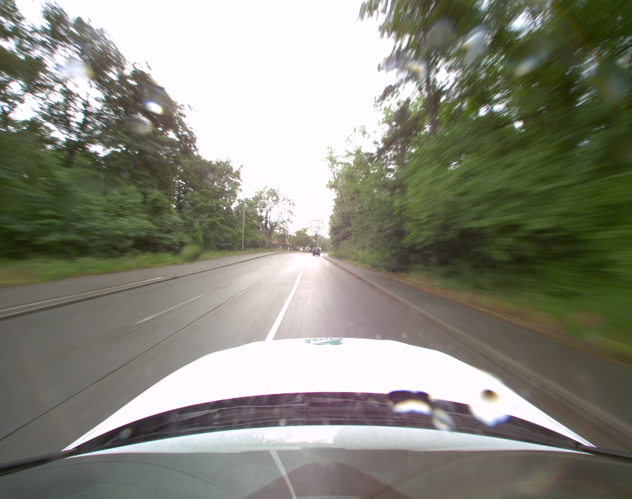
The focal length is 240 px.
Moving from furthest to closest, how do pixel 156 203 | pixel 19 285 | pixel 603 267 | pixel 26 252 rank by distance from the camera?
pixel 156 203
pixel 26 252
pixel 19 285
pixel 603 267

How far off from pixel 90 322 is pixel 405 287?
28.2 ft

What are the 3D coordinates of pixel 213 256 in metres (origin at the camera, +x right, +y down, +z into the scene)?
(-10.63, 0.84, 23.44)

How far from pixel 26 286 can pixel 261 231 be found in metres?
47.7

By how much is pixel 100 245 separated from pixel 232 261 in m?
9.48

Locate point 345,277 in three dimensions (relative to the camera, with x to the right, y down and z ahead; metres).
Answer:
(1.28, 1.52, 12.28)

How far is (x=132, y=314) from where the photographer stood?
5.38m

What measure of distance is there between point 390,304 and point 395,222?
572 cm

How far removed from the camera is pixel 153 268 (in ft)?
45.4

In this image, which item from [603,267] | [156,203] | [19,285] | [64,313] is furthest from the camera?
[156,203]

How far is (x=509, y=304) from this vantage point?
486cm

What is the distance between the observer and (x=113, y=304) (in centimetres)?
634

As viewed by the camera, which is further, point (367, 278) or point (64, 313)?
point (367, 278)

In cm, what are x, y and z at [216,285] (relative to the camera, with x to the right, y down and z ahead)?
(-423, 150, 966)

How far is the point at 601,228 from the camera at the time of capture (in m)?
4.44

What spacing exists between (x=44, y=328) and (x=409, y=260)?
503 inches

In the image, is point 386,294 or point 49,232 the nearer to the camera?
point 386,294

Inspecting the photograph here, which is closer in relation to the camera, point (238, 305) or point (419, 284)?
point (238, 305)

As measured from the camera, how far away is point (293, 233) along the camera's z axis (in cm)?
7396

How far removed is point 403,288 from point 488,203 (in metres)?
3.67

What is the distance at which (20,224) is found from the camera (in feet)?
33.3

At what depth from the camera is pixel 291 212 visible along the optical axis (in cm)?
6279

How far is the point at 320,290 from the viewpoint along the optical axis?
862cm
